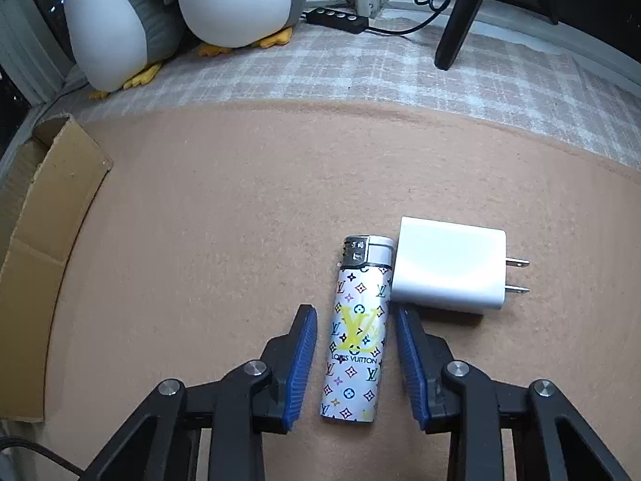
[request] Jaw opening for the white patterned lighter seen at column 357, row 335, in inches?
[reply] 0.9 in
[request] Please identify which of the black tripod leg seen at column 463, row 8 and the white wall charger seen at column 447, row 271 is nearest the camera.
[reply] The white wall charger is the nearer one.
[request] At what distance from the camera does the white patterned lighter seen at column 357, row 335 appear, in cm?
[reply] Estimated at 11.5 cm.
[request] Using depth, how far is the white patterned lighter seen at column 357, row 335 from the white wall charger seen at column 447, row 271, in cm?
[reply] I'd say 4.4 cm.
